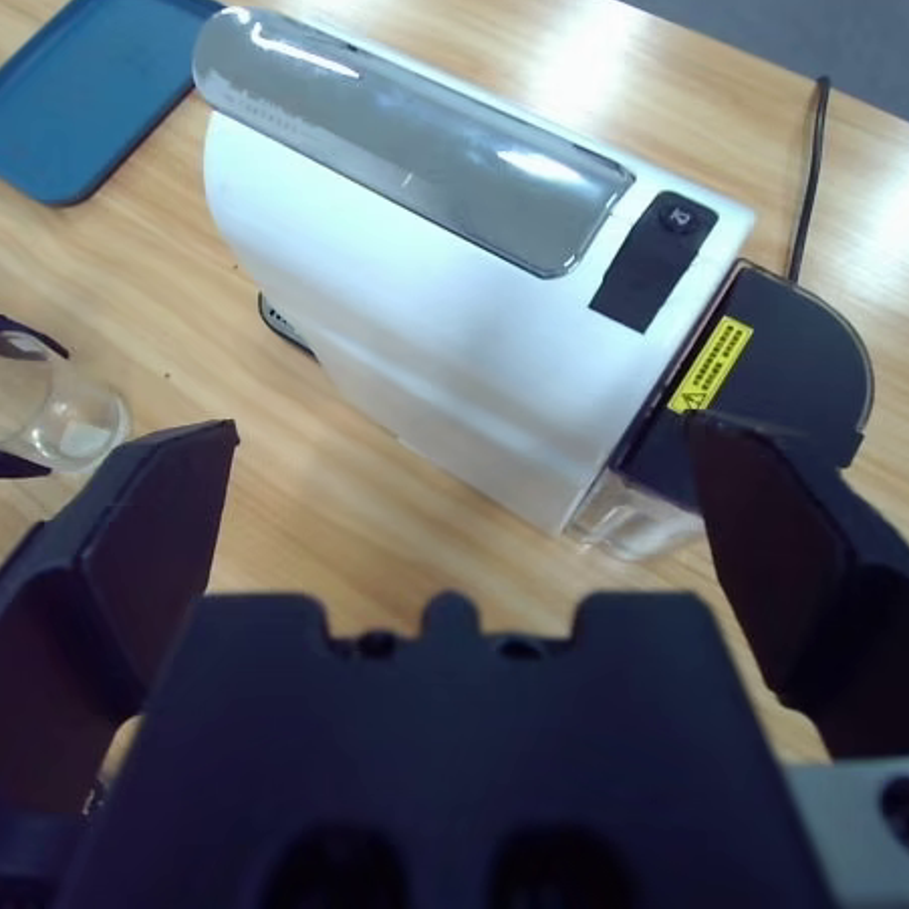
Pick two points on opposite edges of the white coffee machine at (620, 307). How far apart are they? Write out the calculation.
Physical span ≈ 25.2 cm
Opposite edges: (238, 257), (861, 340)
Apparent span = √((861 − 238)² + (340 − 257)²) = 629 px
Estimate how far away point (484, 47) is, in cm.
49.0
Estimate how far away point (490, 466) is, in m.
0.309
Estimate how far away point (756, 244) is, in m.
0.425
